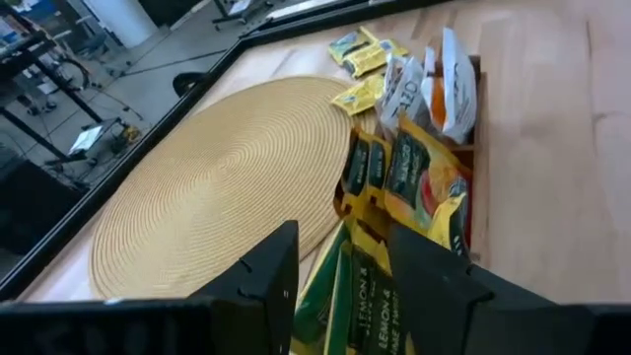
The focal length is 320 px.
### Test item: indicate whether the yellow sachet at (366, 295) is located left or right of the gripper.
right

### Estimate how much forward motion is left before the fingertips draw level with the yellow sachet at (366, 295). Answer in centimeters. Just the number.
1.7

